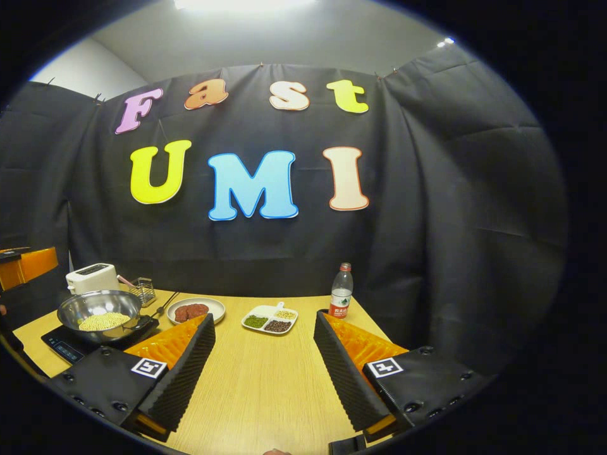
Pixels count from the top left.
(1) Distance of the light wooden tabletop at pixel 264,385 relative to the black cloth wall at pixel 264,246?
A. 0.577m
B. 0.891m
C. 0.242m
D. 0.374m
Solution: A
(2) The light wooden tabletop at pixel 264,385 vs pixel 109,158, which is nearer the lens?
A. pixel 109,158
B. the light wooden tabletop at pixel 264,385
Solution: B
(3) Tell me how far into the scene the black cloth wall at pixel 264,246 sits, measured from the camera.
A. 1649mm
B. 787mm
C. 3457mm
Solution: B
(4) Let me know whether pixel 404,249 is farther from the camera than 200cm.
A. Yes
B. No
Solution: B
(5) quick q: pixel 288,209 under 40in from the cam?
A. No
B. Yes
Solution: B
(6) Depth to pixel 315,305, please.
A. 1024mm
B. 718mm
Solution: B
